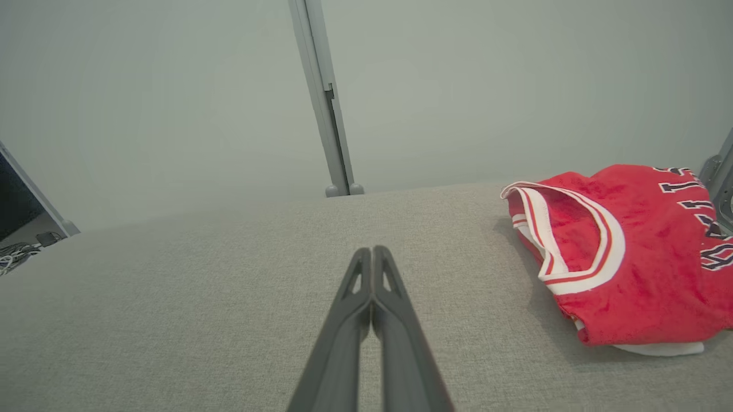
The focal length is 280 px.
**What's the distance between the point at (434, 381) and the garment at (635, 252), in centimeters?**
26.2 cm.

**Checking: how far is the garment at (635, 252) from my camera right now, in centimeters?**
21.8 cm.

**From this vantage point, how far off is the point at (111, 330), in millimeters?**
294 mm.

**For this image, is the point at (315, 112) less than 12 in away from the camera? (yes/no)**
No.

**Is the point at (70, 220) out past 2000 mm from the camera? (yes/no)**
No.

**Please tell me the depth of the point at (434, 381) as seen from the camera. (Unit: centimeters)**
5.6 cm.

